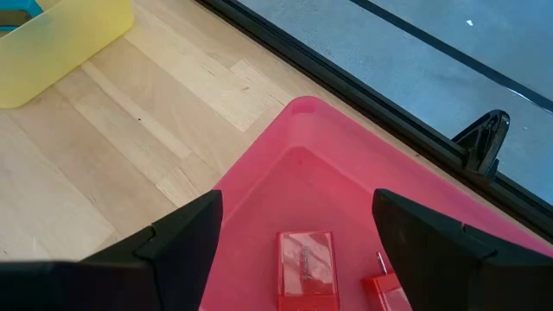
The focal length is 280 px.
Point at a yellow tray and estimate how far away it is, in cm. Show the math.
Pixel: (60, 38)
Opposite edges: (38, 16), (74, 67)
Size in pixels = sqrt((74 - 38)**2 + (67 - 16)**2) = 62 px
Actual size ~ 5.9 cm
Depth = focal length * actual size / size in pixels = 280 * 5.9 / 62 = 26.6 cm
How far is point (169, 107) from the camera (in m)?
0.291
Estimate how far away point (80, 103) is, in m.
0.289
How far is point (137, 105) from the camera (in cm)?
29.0
